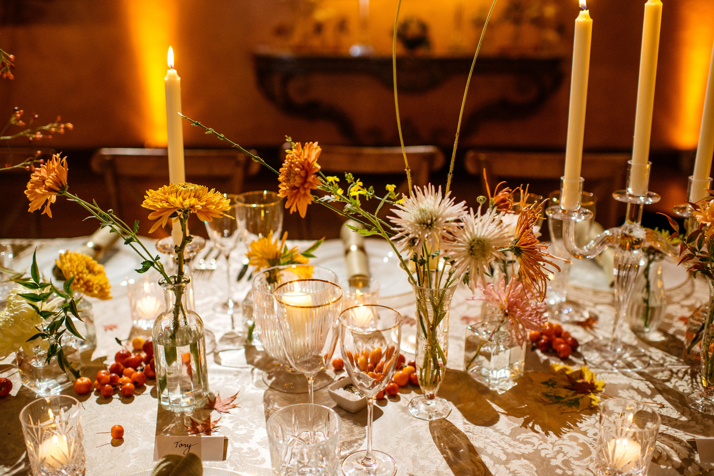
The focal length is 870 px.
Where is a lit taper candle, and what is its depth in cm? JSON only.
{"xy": [175, 135], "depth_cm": 116.6}
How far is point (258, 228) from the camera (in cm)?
130.0
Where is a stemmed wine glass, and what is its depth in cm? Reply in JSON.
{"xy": [309, 325], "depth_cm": 102.7}
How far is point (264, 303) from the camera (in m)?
1.103
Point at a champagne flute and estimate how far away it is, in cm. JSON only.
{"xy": [225, 245], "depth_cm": 134.0}
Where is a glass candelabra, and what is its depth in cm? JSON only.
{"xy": [622, 270], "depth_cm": 122.0}
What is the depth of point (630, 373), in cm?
120.8
